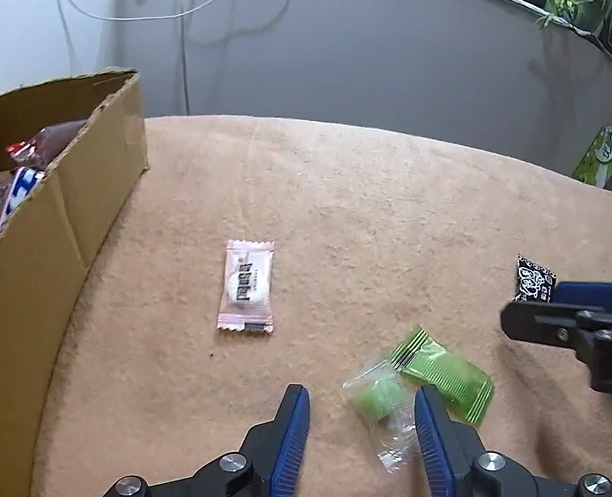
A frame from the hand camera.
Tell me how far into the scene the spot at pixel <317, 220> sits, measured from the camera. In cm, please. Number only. 18.8
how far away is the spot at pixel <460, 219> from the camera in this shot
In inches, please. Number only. 8.3
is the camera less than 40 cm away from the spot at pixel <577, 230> yes
